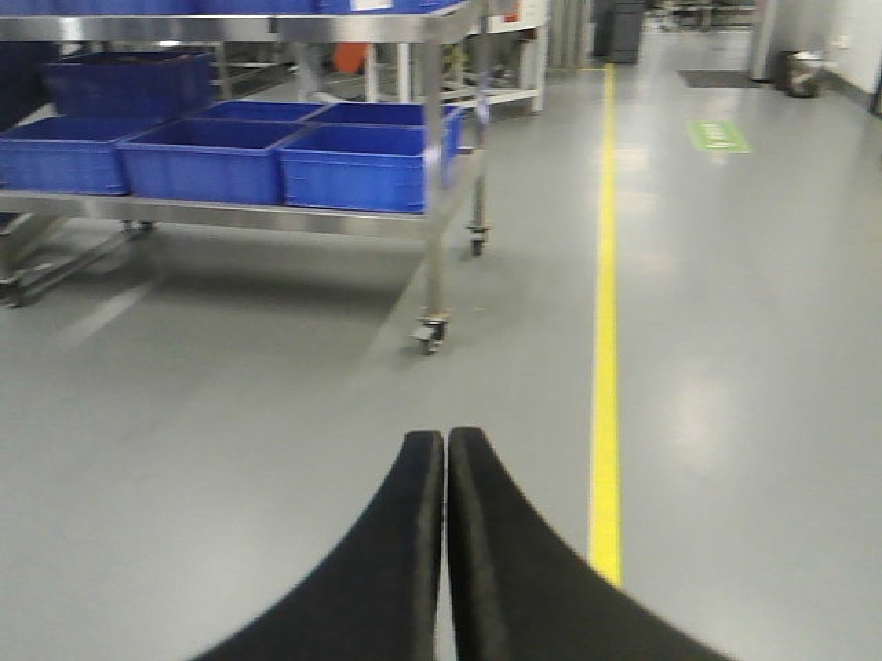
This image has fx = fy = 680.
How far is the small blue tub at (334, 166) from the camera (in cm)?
194.9
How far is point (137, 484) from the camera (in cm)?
149.5
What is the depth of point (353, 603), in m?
0.060
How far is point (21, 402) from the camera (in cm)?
177.4
